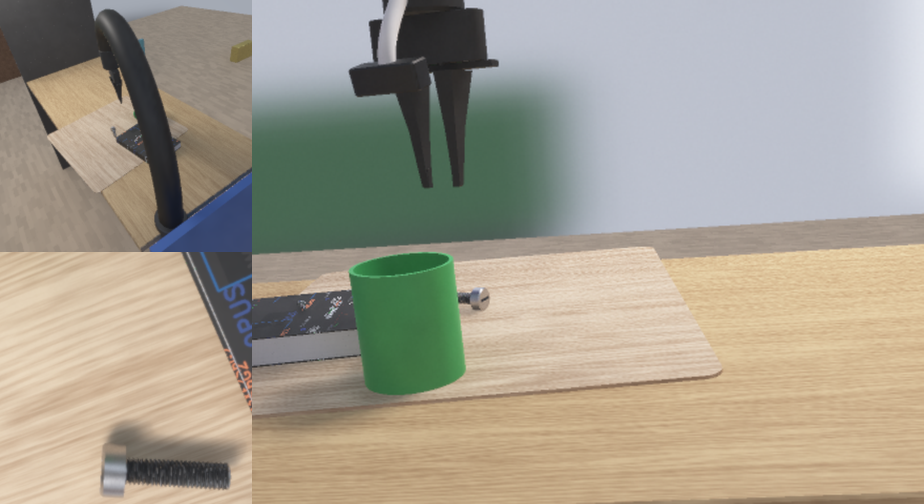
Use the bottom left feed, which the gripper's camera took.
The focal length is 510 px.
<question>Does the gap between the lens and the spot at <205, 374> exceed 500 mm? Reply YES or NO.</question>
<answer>NO</answer>
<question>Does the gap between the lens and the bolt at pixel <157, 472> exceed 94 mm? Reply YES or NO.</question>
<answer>YES</answer>
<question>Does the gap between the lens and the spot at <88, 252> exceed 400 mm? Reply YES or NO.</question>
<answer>NO</answer>
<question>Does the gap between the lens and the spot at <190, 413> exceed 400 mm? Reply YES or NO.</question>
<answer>NO</answer>
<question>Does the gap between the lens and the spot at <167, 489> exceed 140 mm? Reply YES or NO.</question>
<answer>YES</answer>
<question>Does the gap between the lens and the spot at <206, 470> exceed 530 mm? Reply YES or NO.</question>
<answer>NO</answer>
